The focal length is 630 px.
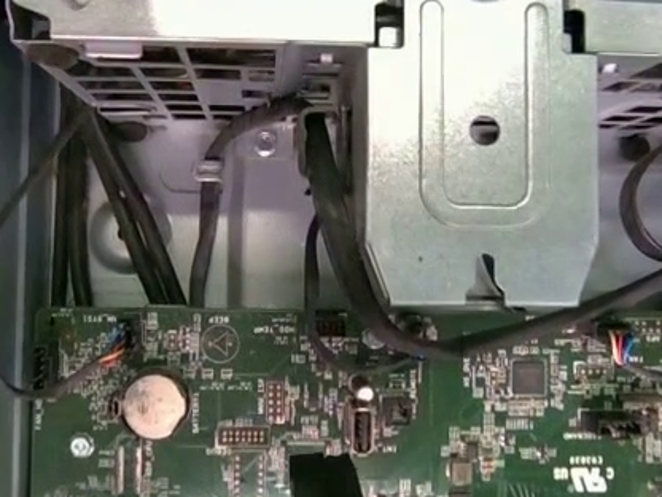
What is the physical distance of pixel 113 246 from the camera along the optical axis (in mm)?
216

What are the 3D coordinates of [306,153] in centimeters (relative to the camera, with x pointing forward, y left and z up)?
(14.7, 0.6, 2.2)

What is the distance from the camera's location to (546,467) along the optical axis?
0.217 meters

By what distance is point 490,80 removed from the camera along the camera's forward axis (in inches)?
5.12

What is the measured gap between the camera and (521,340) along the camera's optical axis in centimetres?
20.8

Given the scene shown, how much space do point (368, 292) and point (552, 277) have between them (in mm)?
38

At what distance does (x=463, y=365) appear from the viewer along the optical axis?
0.214 meters

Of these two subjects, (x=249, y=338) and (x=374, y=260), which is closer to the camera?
(x=374, y=260)

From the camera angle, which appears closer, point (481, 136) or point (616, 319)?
point (481, 136)

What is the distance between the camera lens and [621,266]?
0.763 feet

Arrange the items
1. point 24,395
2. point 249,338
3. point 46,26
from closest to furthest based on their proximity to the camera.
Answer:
1. point 46,26
2. point 24,395
3. point 249,338

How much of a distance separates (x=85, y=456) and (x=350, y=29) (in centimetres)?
15.6

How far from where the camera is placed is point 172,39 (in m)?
0.126

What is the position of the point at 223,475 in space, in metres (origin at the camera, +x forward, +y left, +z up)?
(0.205, 0.035, -0.073)

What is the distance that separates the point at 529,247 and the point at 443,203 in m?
0.020

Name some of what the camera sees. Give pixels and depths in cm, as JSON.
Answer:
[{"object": "metal drive cage", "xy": [463, 72], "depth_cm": 12.9}, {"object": "coin battery", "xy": [156, 400], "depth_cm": 19.7}]

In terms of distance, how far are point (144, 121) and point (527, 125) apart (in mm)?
131

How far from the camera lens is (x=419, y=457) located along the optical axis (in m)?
0.212
